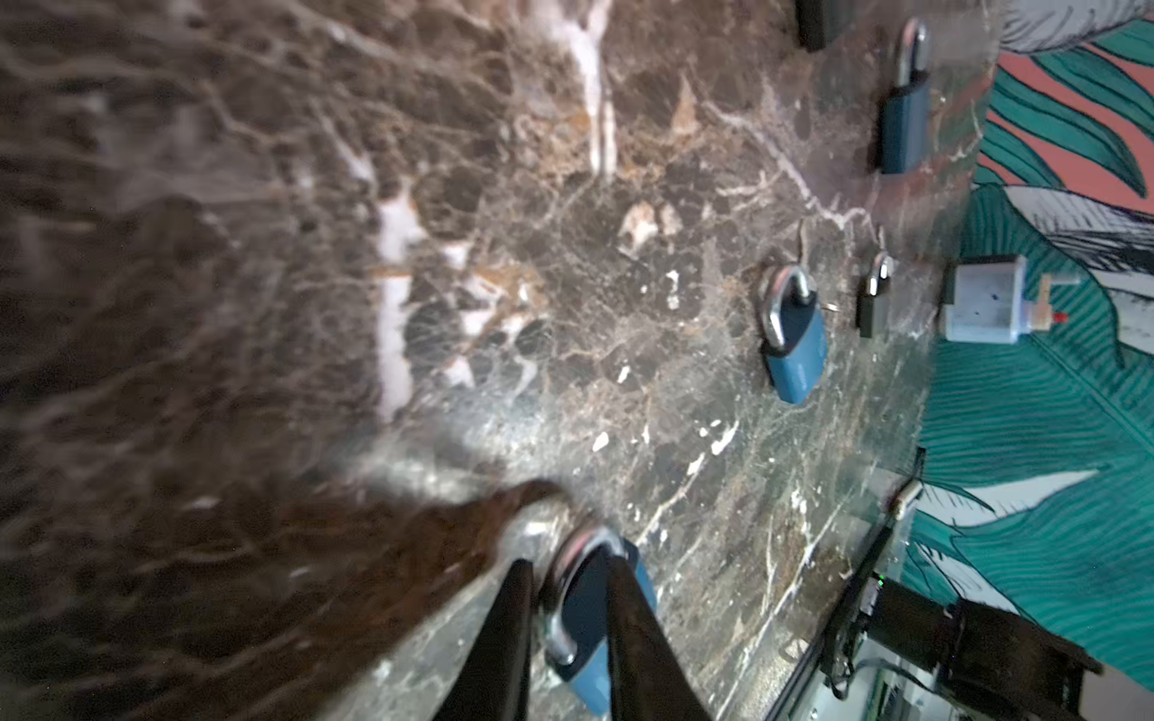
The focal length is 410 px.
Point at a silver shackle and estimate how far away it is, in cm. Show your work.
Pixel: (783, 279)
Endpoints: (763, 330), (801, 266)
Size in the image = √((801 − 763)² + (330 − 266)²) = 74 px
Real size ≈ 3.1 cm
Depth = focal length × real size ÷ size in the image = 410 × 3.1 ÷ 74 = 17.2 cm
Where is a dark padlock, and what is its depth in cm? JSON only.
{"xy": [875, 286], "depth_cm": 25.5}
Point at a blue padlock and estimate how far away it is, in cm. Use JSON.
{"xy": [791, 324], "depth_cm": 17.9}
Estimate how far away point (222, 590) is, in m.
0.066
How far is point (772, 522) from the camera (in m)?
0.233
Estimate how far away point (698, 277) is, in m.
0.139
